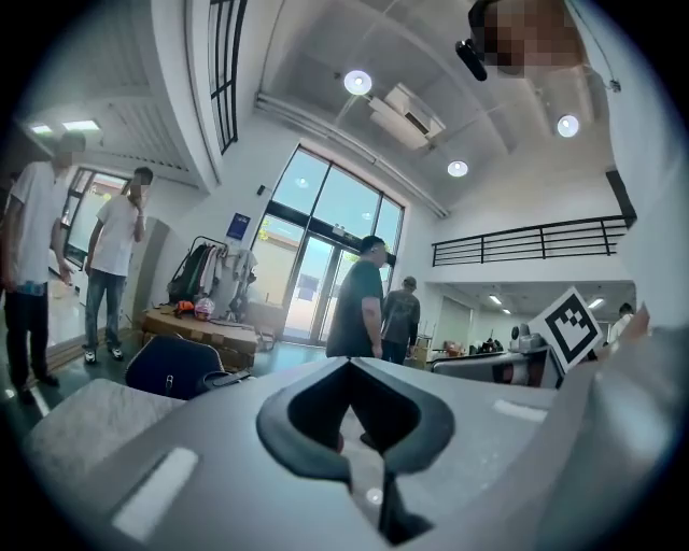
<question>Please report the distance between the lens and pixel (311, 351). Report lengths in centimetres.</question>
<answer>308 cm</answer>
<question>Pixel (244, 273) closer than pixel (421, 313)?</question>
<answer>yes</answer>
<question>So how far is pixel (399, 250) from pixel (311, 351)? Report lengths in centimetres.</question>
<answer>339 cm</answer>
